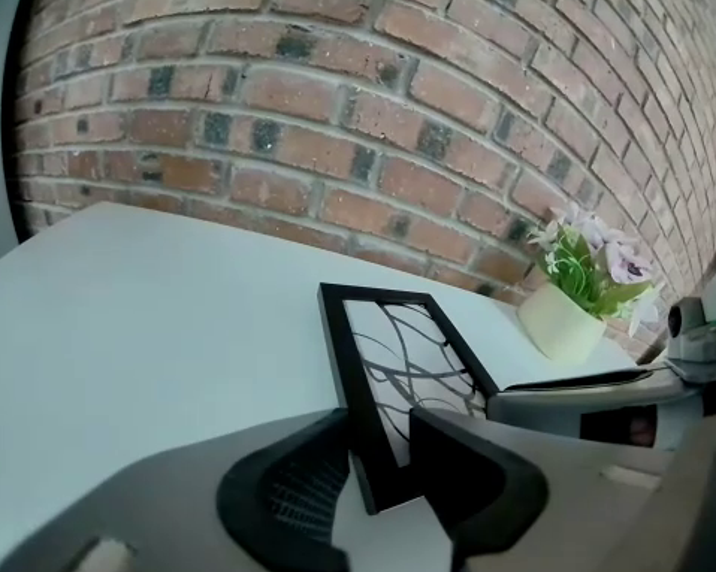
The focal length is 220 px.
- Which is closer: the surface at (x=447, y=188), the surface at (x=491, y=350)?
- It looks like the surface at (x=491, y=350) is nearer.
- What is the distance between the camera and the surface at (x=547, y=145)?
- That's 21.9 centimeters.
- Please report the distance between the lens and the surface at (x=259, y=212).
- The depth is 27.8 centimeters.
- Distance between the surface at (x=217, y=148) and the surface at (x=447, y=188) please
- Estimated: 28.8 centimeters.
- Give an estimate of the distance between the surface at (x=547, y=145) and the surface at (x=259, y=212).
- Around 39.4 centimeters.
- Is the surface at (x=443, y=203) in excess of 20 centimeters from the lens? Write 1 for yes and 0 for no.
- 1
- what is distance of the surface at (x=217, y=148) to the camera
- Maybe 23.2 centimeters.
